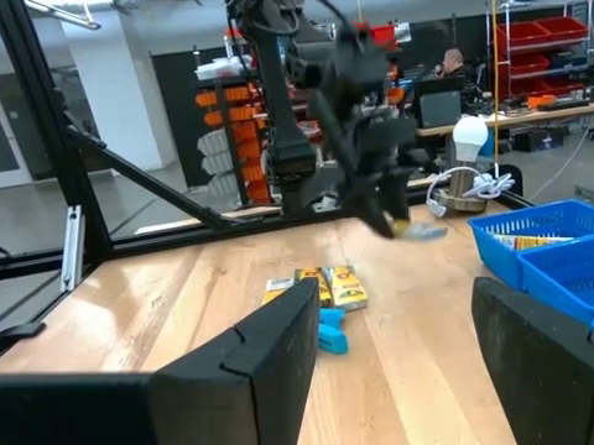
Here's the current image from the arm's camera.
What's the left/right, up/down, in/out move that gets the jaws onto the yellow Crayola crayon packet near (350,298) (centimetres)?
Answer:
That's 1.9 cm to the left, 18.6 cm down and 31.0 cm forward.
